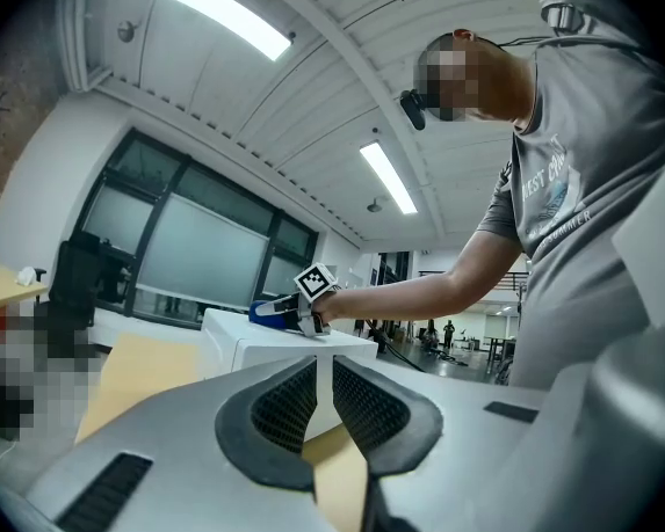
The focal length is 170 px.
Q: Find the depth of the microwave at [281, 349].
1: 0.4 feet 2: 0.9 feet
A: 2
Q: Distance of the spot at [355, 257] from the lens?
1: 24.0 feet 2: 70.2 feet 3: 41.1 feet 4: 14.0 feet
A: 4
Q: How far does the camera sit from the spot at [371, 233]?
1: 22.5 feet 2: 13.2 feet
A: 2
